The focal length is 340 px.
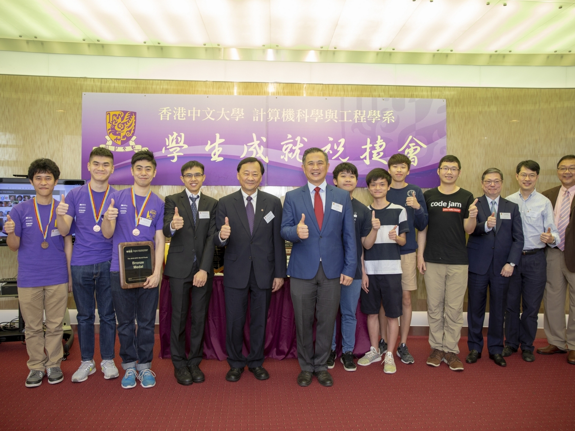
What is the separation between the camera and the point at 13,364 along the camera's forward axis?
10.5 ft

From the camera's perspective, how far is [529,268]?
338 centimetres

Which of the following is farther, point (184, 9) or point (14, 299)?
point (14, 299)

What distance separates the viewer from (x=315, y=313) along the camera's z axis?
3.05m

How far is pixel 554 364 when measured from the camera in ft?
10.7

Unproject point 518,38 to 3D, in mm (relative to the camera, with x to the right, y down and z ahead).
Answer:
(2667, -2046, 3944)

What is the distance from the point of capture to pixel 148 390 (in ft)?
8.89

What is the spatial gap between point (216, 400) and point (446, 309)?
221 centimetres

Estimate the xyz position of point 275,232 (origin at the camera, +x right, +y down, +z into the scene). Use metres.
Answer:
(-0.10, 0.14, 2.85)

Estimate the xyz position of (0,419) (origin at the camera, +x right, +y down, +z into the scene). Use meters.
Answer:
(-1.92, 1.37, 2.31)

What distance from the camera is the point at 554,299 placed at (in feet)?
11.4

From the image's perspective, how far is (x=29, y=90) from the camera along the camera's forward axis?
4123 mm

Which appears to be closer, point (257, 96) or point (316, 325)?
point (316, 325)

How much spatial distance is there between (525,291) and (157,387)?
3.54 meters

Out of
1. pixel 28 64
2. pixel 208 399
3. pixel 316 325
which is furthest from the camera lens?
pixel 28 64

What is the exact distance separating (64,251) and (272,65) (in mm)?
3063

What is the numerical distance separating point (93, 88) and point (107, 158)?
184 cm

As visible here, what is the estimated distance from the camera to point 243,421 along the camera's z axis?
2.31m

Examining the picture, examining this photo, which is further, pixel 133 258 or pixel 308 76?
pixel 308 76

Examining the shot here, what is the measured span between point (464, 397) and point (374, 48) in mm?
3793

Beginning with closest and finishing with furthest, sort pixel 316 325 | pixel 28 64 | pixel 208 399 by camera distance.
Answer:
pixel 208 399
pixel 316 325
pixel 28 64

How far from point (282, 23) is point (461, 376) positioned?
3.87 metres

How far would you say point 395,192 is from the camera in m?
3.47
